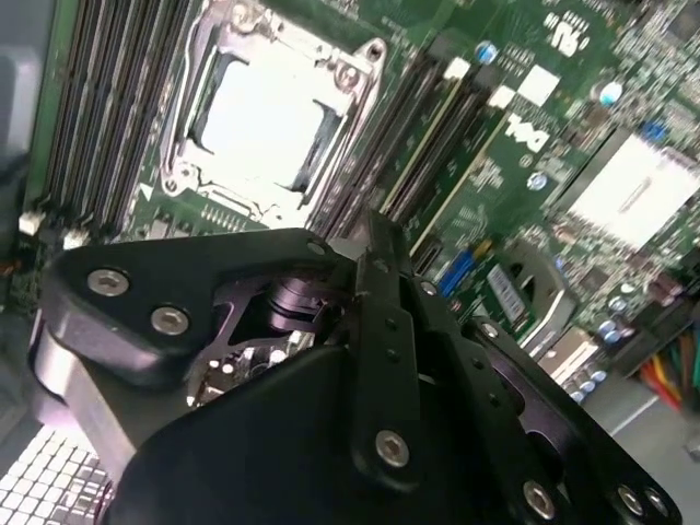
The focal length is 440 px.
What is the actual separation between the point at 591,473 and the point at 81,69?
8.68 inches

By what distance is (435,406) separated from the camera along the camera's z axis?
0.291ft

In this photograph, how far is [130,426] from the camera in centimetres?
6.4

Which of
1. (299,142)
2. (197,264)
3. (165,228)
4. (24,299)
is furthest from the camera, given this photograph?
(24,299)

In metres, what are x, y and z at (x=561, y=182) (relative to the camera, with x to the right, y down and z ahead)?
(0.099, -0.036, 0.200)

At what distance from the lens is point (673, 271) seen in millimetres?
220

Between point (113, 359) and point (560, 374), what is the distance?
0.23 m

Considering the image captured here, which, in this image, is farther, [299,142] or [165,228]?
[165,228]

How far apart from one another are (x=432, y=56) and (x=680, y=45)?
103 mm

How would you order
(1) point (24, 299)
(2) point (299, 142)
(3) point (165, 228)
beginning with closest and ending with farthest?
(2) point (299, 142)
(3) point (165, 228)
(1) point (24, 299)

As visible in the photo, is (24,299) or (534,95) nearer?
(534,95)

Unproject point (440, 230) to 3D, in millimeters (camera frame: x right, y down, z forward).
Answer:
(45, -14, 212)

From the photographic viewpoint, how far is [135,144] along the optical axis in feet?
0.63

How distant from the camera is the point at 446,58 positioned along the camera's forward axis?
0.525ft

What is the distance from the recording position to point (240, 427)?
65 millimetres

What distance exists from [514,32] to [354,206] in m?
0.10

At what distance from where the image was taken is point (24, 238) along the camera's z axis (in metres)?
0.22

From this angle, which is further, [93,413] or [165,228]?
[165,228]

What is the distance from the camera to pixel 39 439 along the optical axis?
199 mm

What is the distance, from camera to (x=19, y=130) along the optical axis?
0.19 meters

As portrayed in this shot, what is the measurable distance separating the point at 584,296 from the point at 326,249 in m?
0.17

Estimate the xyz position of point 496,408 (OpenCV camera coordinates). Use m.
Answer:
(0.029, 0.029, 0.085)
